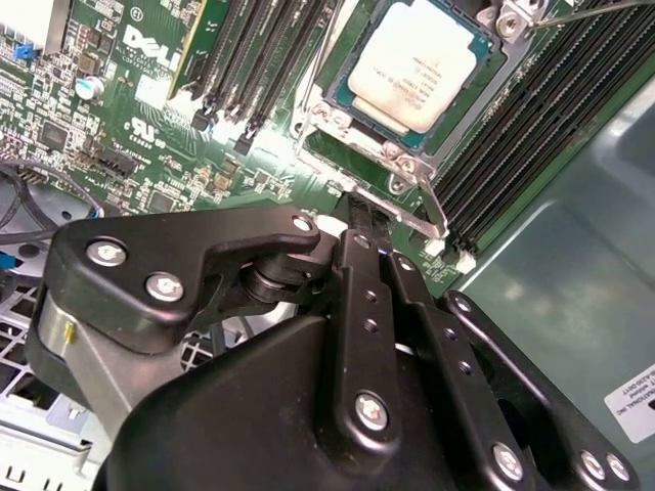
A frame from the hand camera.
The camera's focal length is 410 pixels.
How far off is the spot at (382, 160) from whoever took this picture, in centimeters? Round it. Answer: Approx. 19 cm.
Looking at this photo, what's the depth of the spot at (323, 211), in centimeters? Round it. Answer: Approx. 21 cm.
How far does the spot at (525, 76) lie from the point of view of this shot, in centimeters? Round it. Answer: Approx. 17 cm.
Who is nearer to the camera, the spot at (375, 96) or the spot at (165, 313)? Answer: The spot at (165, 313).
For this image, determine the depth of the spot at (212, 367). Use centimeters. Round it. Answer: Approx. 7 cm.
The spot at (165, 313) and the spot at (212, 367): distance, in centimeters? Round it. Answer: Approx. 1 cm.
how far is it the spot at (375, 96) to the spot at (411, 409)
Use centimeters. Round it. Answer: Approx. 14 cm.
